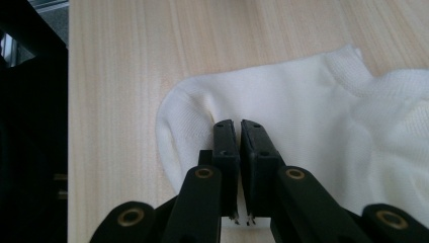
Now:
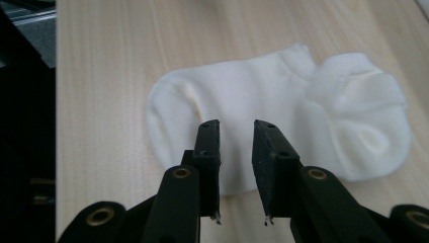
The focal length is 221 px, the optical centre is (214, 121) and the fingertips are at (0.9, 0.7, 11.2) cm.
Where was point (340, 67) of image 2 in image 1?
[408, 86]
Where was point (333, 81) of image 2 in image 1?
[394, 103]
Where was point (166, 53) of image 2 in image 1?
[185, 54]
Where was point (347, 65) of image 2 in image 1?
[419, 85]
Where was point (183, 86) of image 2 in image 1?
[201, 98]
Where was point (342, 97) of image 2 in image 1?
[400, 126]
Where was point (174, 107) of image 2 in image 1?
[189, 122]
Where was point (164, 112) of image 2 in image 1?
[176, 126]
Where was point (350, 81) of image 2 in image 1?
[416, 107]
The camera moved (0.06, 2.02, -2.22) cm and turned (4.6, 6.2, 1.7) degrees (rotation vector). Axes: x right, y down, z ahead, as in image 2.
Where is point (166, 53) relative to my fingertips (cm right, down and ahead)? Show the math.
In image 1: (185, 54)
Lens distortion: small
Corrected for the turn = (185, 54) rotated by (-4.6, -6.2, -1.7) degrees = (159, 73)
Disparity in y = 73 - 53 = 20 px
Pixels from centre = 73 - 121 = -48 px
Depth = (focal length · move down - pixels from centre · move ahead) / disparity = (221 · 2.02 - (-48) · (-2.22)) / 20 = (446.42 - 106.56) / 20 = 339.86 / 20 = 17.0 cm
Right of the camera = (x - centre x) · depth / focal length = (166 - 214) · 17.0 / 221 = -3.7 cm
Down from the camera = (y - centre y) · depth / focal length = (53 - 121) · 17.0 / 221 = -5.2 cm
Offset = (right, down, depth) - fingertips = (-3.7, -5.2, 17.0) - (0.9, 0.7, 11.2) = (-4.6, -5.9, 5.8) cm
Would closing now pinch that exact spot? no
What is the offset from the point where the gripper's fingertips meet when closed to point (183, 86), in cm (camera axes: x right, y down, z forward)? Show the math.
In image 1: (201, 98)
Lens distortion: small
Corrected for the turn = (201, 98) rotated by (-4.6, -6.2, -1.7) degrees = (176, 116)
Disparity in y = 116 - 86 = 30 px
Pixels from centre = 116 - 121 = -5 px
Depth = (focal length · move down - pixels from centre · move ahead) / disparity = (221 · 2.02 - (-5) · (-2.22)) / 30 = (446.42 - 11.1) / 30 = 435.32 / 30 = 14.5 cm
Right of the camera = (x - centre x) · depth / focal length = (183 - 214) · 14.5 / 221 = -2.0 cm
Down from the camera = (y - centre y) · depth / focal length = (86 - 121) · 14.5 / 221 = -2.3 cm
Offset = (right, down, depth) - fingertips = (-2.0, -2.3, 14.5) - (0.9, 0.7, 11.2) = (-2.9, -3.0, 3.3) cm
Would closing now pinch that exact spot? no
